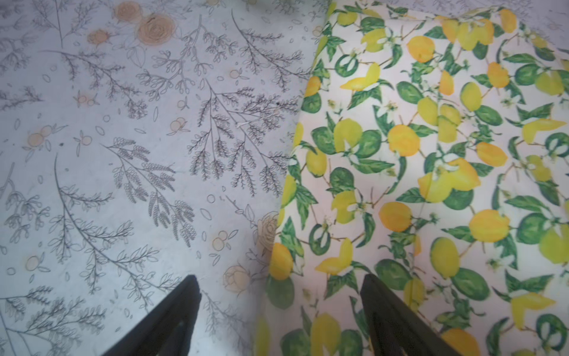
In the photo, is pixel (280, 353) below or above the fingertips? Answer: Below
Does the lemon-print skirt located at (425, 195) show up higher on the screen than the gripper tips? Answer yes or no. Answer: Yes
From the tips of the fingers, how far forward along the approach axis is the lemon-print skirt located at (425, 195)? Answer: Approximately 63 millimetres
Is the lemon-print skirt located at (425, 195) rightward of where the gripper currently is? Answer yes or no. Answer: Yes
